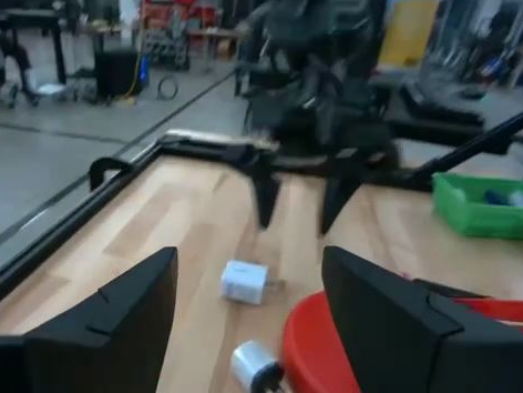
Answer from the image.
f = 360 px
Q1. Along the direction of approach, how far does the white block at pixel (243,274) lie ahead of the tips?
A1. 22.9 cm

